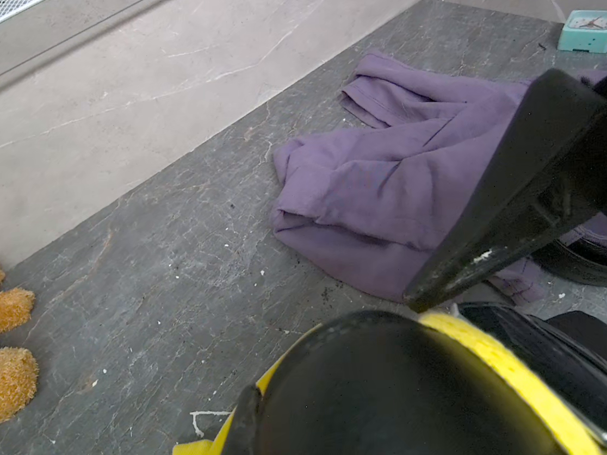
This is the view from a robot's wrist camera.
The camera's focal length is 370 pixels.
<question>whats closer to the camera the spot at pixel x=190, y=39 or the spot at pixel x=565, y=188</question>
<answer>spot at pixel x=565, y=188</answer>
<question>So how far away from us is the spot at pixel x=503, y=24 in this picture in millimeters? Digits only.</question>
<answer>651</answer>
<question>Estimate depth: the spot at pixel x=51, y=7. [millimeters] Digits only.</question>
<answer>425</answer>
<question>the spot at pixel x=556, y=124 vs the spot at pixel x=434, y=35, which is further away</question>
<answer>spot at pixel x=434, y=35</answer>
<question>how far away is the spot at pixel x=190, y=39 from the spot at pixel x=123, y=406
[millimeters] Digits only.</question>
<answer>484</answer>
